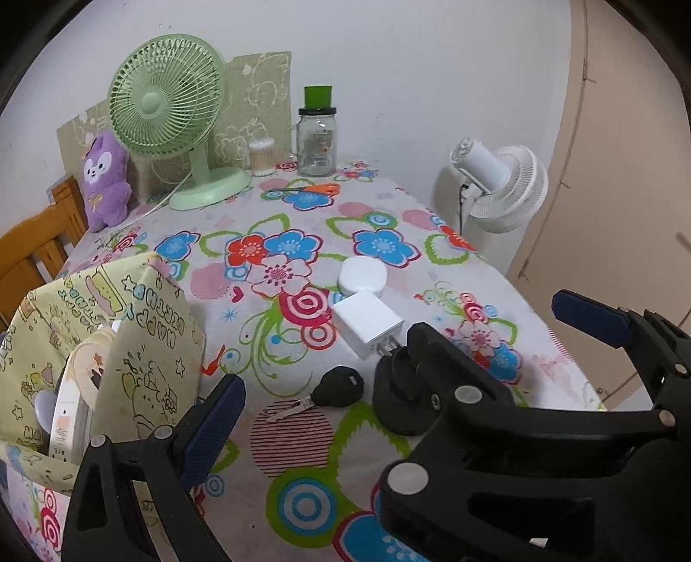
Q1. closer to camera: pixel <259, 161> or pixel <193, 279>?
A1. pixel <193, 279>

Q2. So which is further, pixel <220, 413> or pixel <334, 348>?
A2. pixel <334, 348>

Q3. what's the real distance pixel <541, 282> to pixel <181, 363>
Give it in cm. Digits only.
A3. 135.5

Q4. Tell me: pixel <270, 451> or pixel <541, 282>, which is nearer the camera?
A4. pixel <270, 451>

Q5. i need the depth for pixel <181, 363>
Give it in cm. Digits only.
A5. 15.2

